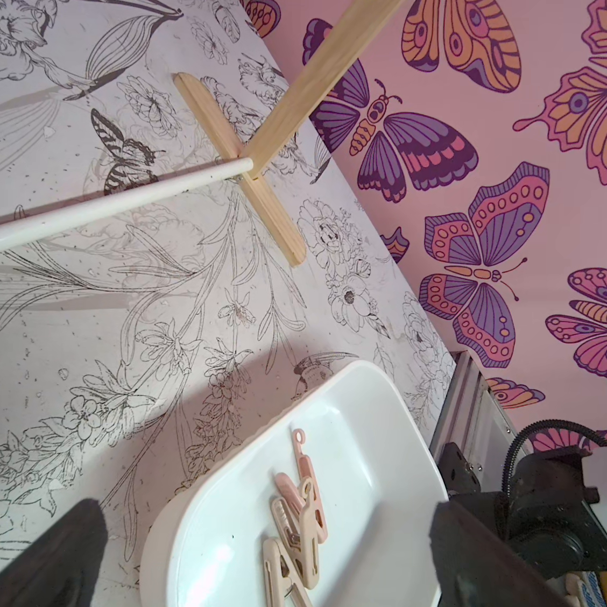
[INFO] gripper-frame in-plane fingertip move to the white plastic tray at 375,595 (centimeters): right by 8 and down by 21
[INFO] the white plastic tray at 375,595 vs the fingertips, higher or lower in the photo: lower
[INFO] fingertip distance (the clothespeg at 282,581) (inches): 7
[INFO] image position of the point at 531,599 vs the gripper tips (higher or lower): lower
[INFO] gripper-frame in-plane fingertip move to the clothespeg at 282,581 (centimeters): right by 1 and down by 17
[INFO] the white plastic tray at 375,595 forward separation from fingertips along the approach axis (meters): 0.09
